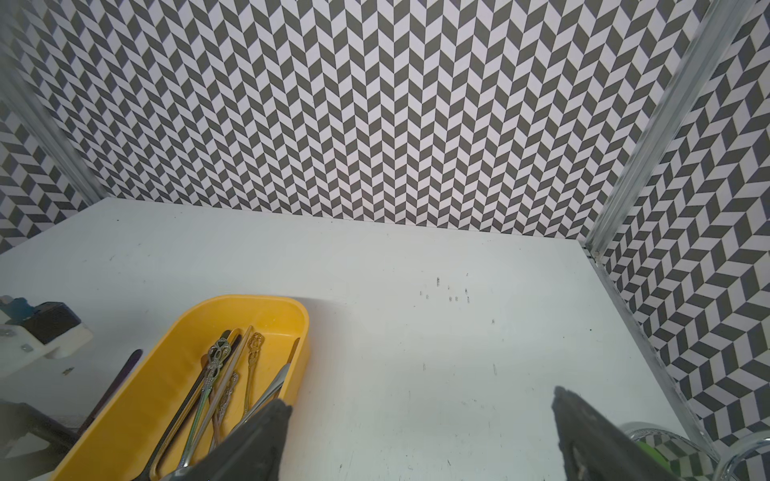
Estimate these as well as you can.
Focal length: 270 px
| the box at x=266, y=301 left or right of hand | Left. |
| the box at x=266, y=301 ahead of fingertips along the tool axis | 23.3 cm. |
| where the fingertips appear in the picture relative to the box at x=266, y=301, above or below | Below. |
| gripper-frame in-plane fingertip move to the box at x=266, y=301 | 18.5 cm to the left, 13.3 cm down. |
